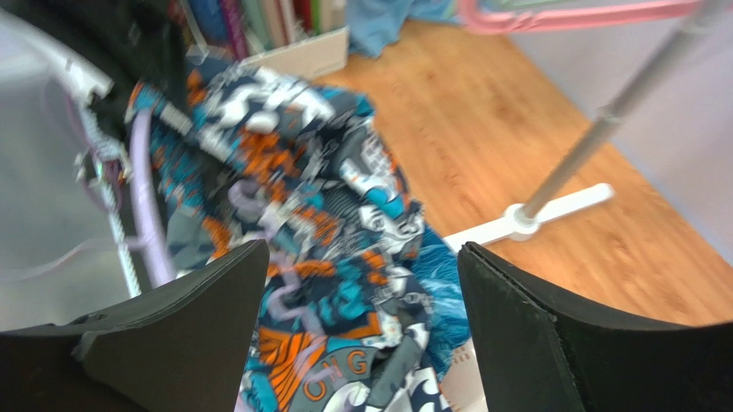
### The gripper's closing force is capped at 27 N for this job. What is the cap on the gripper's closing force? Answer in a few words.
27 N

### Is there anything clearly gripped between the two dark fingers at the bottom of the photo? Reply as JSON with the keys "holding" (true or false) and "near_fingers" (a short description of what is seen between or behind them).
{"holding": false, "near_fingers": "patterned fabric in dark blue, orange, teal and grey"}

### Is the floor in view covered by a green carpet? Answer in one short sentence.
No, the floor looks like wood.

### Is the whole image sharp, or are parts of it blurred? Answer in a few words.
Parts are blurred

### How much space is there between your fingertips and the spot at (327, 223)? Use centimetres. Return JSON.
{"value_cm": 26.0}

